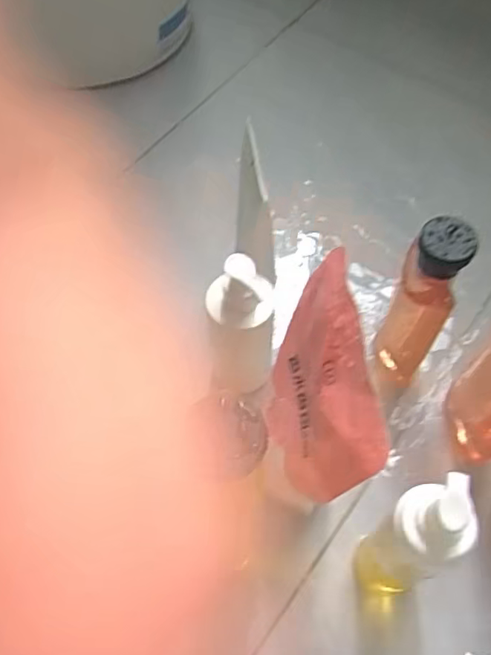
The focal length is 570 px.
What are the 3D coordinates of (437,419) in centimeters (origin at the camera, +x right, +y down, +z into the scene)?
(17.4, 8.3, 50.3)

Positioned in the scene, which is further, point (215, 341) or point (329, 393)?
point (215, 341)

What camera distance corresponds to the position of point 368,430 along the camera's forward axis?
28.4 centimetres

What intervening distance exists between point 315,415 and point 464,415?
0.635 feet

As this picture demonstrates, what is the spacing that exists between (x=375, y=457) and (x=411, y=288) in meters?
0.178

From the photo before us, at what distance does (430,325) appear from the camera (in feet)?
1.444

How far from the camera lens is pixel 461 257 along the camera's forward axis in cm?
38.1

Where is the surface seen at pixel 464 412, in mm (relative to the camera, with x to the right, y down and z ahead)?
(184, 72, 467)

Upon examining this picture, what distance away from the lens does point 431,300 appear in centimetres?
41.8

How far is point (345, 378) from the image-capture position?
314 mm

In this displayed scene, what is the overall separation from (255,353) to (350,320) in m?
0.153

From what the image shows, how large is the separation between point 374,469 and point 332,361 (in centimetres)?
7.0

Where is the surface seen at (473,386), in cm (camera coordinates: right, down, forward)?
(19.0, 5.0, 46.6)

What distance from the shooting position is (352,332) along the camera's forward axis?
0.314 m

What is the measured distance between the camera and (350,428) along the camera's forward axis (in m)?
0.295

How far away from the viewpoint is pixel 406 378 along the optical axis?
49.9cm

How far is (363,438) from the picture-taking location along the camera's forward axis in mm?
286

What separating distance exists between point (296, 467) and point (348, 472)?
0.203 ft

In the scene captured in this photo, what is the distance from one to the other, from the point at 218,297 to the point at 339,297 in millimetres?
120
